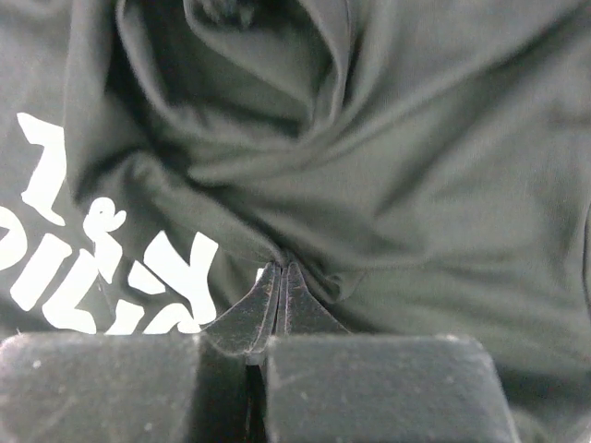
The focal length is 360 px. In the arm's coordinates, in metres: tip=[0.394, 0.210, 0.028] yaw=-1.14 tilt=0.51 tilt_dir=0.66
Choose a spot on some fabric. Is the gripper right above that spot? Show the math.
Fabric: pixel (397, 147)
Going straight down, the gripper lands at: (284, 267)
Gap right in the image ≈ 0.042 m
Gap up in the image ≈ 0.051 m
Image right, in the arm's axes = (cos(yaw), sin(yaw)) = (cos(-1.14), sin(-1.14)) = (0.418, -0.909)
Image up, in the arm's axes = (-sin(yaw), cos(yaw)) = (0.909, 0.418)
Move = gap right · image right + gap up · image up = 0.042 · (0.418, -0.909) + 0.051 · (0.909, 0.418) = (0.064, -0.017) m
New position = tip + move = (0.394, 0.210) + (0.064, -0.017) = (0.458, 0.193) m
Length of the move = √(0.064² + (-0.017)²) = 0.066 m
Lined up (within 0.02 m)? 0.066 ≥ 0.02, so no
